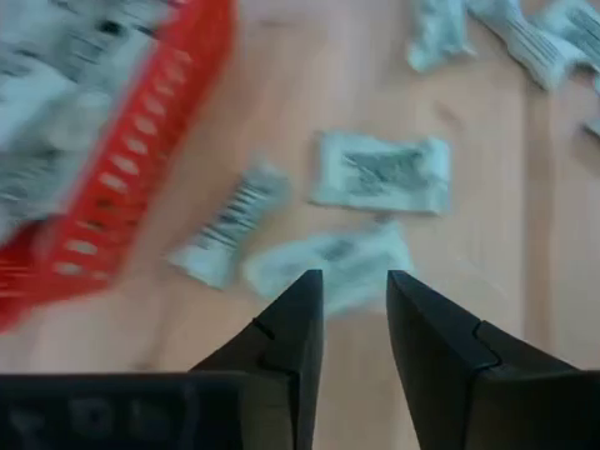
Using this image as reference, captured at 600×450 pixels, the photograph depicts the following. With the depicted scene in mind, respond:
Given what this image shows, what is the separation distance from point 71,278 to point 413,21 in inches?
6.79

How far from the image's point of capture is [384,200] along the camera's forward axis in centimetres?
15.9

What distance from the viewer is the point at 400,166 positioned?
16.1 centimetres

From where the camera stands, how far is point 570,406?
4.1 cm

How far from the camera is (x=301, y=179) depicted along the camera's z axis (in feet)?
0.546

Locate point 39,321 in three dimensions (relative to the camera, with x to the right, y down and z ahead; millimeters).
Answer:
(-97, 36, 158)

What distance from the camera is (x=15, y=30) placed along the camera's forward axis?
158 mm

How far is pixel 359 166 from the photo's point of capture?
16.2cm

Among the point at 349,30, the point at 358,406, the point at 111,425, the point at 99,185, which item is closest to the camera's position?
the point at 111,425

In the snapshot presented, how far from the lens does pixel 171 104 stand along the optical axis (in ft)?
0.474

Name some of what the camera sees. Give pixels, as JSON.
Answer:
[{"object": "red mesh plastic basket", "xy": [115, 175]}]

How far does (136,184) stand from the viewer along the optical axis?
0.467 feet

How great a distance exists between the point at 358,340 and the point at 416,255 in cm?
3.9

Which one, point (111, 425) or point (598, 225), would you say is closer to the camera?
point (111, 425)

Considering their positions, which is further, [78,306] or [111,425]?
[78,306]

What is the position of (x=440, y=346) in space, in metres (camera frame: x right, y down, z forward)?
(0.025, 0.022, 0.072)

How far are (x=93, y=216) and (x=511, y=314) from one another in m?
0.145

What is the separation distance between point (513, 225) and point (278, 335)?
0.123m
